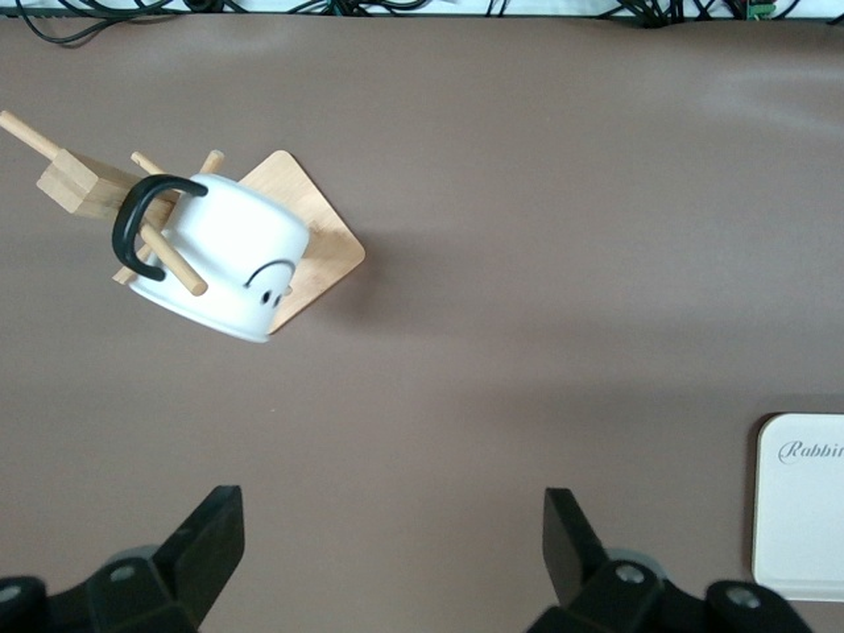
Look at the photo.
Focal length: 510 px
the black handle side relative to gripper (left/right): left
the white mug separation from fingertips (cm): 21.9
the black handle height off gripper centerline, wrist view (cm): up by 12.3
